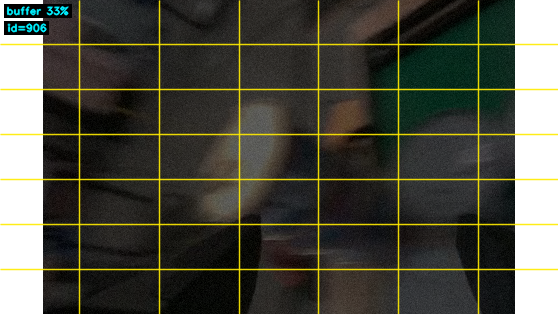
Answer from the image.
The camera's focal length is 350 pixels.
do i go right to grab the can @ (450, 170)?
yes
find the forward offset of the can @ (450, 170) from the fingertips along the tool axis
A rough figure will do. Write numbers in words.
thirteen centimetres
